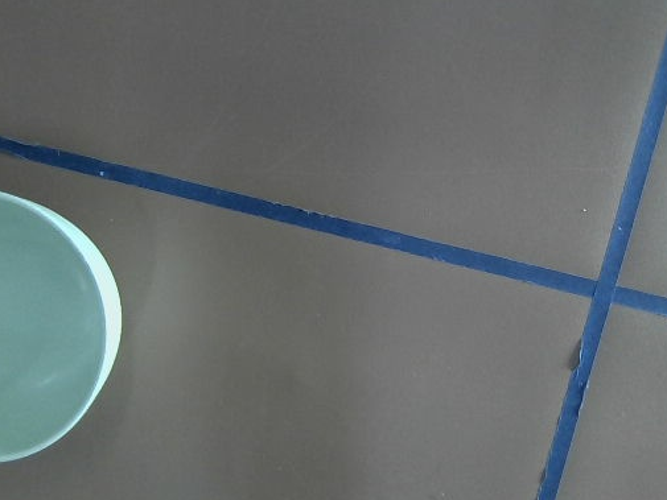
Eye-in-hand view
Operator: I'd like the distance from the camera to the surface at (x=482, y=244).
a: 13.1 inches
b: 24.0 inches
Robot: a: 13.1 inches
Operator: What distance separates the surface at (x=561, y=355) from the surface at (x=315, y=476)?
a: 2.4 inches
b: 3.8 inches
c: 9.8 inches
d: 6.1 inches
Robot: d: 6.1 inches
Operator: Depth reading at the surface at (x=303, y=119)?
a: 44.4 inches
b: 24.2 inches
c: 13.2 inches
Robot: c: 13.2 inches
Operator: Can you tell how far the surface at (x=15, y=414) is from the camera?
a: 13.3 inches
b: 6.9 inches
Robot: a: 13.3 inches
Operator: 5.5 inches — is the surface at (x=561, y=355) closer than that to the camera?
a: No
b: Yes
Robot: a: No
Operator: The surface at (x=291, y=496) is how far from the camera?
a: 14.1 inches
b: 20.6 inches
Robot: a: 14.1 inches
